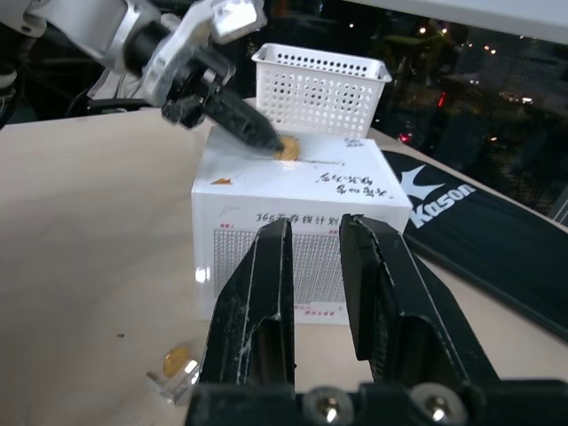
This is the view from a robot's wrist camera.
The depth of the spot at pixel x=438, y=257 is 0.41 metres.
When the spot at pixel x=442, y=178 and the spot at pixel x=178, y=82 are compared by camera distance, the farther is the spot at pixel x=442, y=178.
By my estimate, the spot at pixel x=432, y=326 is 0.06 metres from the camera.
The spot at pixel x=540, y=349 has a depth from the camera of 0.35 metres.
With the spot at pixel x=412, y=268 set to zero depth, the spot at pixel x=308, y=180 sits at 0.21 metres.
